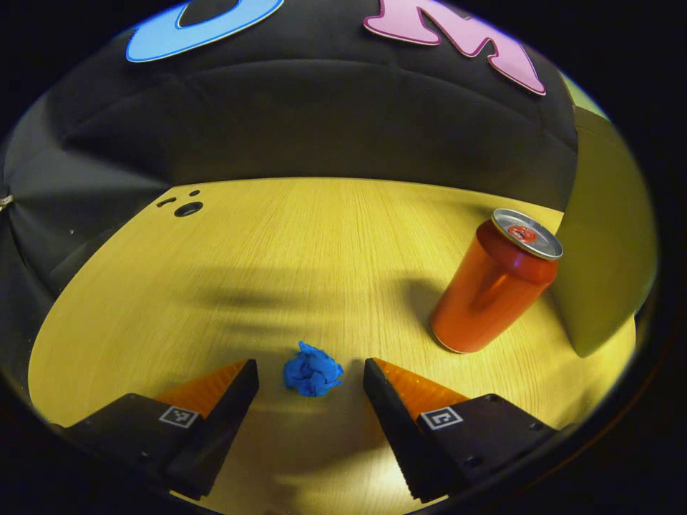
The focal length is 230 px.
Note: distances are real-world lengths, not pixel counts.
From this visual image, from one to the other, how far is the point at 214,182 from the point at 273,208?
0.622 ft

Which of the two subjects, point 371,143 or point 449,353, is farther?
point 371,143

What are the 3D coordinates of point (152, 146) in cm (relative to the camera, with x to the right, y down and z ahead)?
(-33.5, -24.1, 26.2)

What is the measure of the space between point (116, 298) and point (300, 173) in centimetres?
35.9

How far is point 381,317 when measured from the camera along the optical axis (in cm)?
18.9

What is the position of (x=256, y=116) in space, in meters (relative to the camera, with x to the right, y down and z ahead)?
(-0.120, -0.246, 0.268)

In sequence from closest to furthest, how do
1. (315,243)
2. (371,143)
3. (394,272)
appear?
1. (394,272)
2. (315,243)
3. (371,143)

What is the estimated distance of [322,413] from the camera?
0.397 feet

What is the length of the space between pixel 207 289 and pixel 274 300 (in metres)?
0.072

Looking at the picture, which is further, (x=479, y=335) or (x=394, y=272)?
(x=394, y=272)

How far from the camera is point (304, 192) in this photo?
0.351 metres

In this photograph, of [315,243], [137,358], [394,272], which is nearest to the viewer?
[137,358]

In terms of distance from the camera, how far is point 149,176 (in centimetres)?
31.4

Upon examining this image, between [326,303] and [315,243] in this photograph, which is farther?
[315,243]

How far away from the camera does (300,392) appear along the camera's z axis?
0.401 ft

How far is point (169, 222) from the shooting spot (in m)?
0.284

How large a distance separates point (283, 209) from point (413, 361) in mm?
269

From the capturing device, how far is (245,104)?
0.246 metres

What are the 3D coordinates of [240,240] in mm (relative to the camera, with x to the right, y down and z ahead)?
(-125, -24, 257)

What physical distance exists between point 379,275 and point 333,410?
0.149 metres

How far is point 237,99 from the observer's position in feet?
0.770

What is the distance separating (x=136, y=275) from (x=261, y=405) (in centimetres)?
23.4

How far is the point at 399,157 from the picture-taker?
1.135ft
